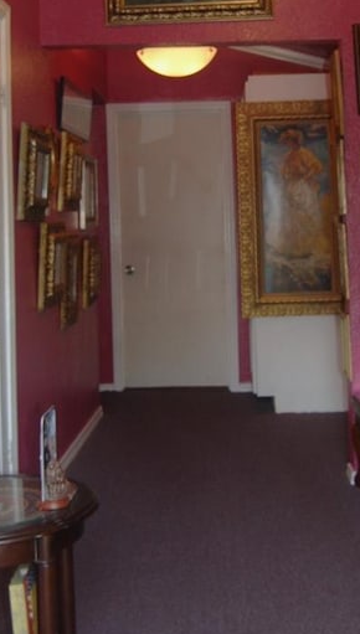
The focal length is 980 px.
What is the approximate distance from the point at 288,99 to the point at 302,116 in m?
0.14

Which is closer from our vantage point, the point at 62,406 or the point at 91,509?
the point at 91,509

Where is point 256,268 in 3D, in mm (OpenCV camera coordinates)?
(495, -320, 6412)

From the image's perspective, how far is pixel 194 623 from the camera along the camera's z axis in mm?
3294

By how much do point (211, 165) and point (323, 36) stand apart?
278cm

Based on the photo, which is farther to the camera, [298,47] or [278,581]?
[298,47]

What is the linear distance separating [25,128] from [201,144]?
3405mm

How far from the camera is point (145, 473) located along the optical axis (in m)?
5.18

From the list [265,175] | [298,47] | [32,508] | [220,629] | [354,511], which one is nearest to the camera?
[32,508]

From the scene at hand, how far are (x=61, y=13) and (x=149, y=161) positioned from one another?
284cm

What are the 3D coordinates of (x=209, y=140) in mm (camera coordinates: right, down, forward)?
(221, -1326, 7305)

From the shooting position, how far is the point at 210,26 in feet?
14.9

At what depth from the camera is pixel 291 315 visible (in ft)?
21.0

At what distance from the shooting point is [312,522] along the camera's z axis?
4290 millimetres

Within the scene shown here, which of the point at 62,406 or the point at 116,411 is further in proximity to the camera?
the point at 116,411

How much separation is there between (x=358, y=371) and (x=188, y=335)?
2785mm

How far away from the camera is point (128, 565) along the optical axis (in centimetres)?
383

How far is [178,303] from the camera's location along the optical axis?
24.3 ft

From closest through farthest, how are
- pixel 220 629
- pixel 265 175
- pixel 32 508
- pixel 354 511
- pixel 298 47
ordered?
1. pixel 32 508
2. pixel 220 629
3. pixel 354 511
4. pixel 298 47
5. pixel 265 175

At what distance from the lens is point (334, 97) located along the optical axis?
4831 millimetres

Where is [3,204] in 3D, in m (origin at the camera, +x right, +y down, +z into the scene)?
(-0.70, -0.45, 3.85)

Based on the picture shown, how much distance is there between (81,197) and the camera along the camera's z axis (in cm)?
558

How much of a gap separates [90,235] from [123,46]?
1.72 metres
